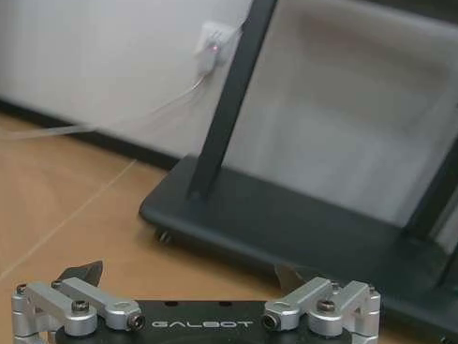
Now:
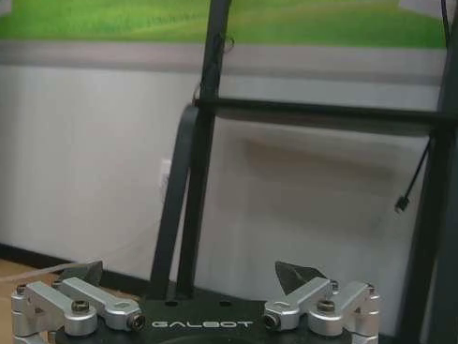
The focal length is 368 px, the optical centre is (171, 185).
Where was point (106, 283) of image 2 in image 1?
[121, 149]
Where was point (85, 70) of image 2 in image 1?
out of view
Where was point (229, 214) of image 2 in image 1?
[268, 93]
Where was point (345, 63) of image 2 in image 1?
out of view
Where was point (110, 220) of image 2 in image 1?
[134, 85]
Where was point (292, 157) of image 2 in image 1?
[352, 40]
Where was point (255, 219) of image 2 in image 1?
[294, 103]
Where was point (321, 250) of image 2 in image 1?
[354, 142]
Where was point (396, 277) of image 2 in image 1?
[416, 175]
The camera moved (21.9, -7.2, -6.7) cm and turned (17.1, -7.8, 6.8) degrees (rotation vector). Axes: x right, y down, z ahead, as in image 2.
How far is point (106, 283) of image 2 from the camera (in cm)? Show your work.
Same point in image 1: (121, 149)
Lens distortion: small
With the camera's turn undone = (121, 149) rotated by (-17.1, 7.8, -6.8) degrees = (174, 263)
Shift in x = 174 - 106 = 68 px
Pixels from centre = 174 - 171 = 3 px
Depth = (focal length * move right - pixels from centre * move ahead) / shift = (368 * 21.9 - 3 * (-6.7)) / 68 = (8059.2 - (-20.1)) / 68 = 8079.3 / 68 = 118.8 cm
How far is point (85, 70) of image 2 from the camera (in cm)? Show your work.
Same point in image 1: out of view, so can't triangulate
Depth by eye: about 116.3 cm
